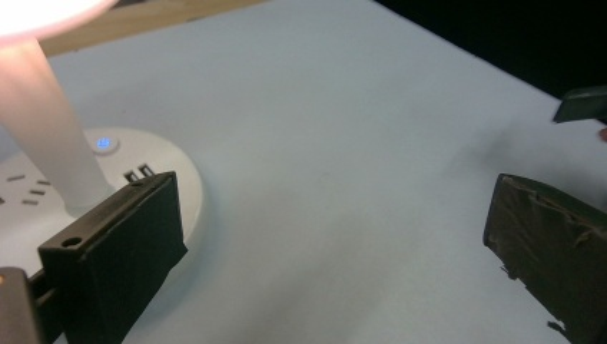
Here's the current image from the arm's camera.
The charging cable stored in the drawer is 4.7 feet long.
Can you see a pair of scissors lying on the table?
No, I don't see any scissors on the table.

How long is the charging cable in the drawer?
4.7 feet

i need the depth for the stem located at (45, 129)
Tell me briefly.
Roughly 11.5 cm from the viewpoint.

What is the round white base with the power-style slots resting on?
the pale grey tabletop

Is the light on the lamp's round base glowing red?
No, it's blue.

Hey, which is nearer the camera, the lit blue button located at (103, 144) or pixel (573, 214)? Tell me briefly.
Should be pixel (573, 214).

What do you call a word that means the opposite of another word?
an antonym

